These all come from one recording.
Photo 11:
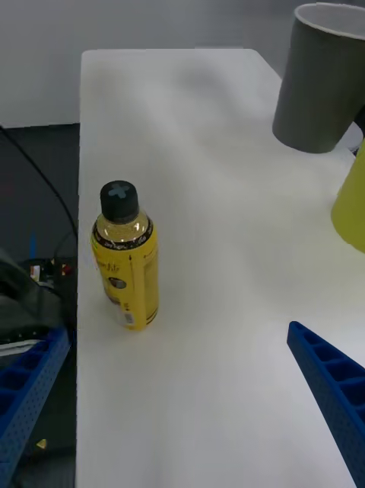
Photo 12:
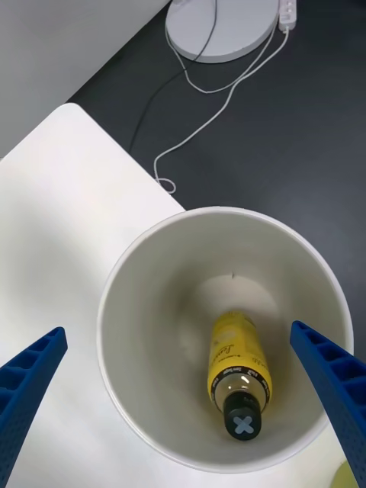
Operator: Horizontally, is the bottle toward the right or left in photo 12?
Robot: Right.
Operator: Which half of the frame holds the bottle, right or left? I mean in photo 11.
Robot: Left.
